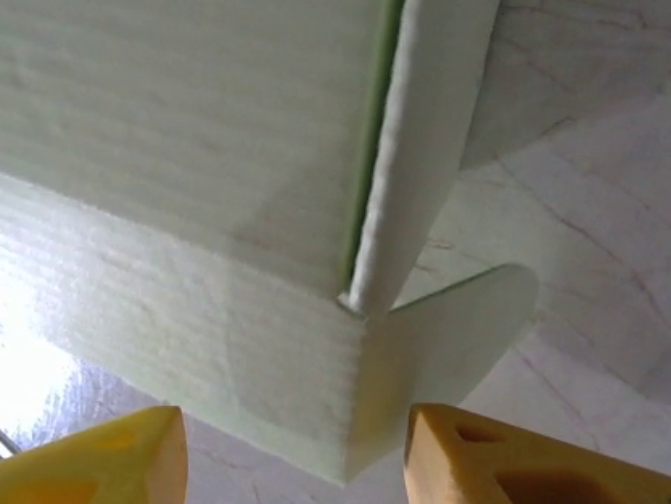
Tell me how far into the scene the spot at pixel 549,128 sits, measured from the camera. About 94 mm from the camera.
Looking at this photo, what's the depth of the spot at pixel 412,495? Approximately 93 mm.
Quick one: depth of the spot at pixel 309,256? I'd say 72 mm.
how far away is the spot at pixel 633,433 from the camera in this shot That's 107 mm.
